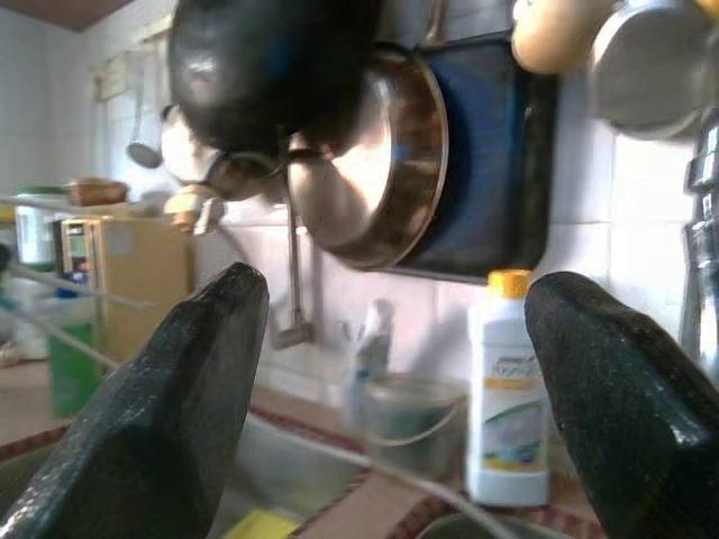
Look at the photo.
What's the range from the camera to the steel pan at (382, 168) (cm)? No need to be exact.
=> ~48 cm.
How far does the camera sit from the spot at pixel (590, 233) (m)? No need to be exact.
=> ~0.46 m.
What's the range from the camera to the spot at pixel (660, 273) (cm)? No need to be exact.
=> ~43 cm.
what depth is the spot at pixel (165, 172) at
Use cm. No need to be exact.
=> ~90 cm.
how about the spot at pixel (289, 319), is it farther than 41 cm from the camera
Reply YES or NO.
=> YES.
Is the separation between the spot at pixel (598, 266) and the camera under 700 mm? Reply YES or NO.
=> YES.
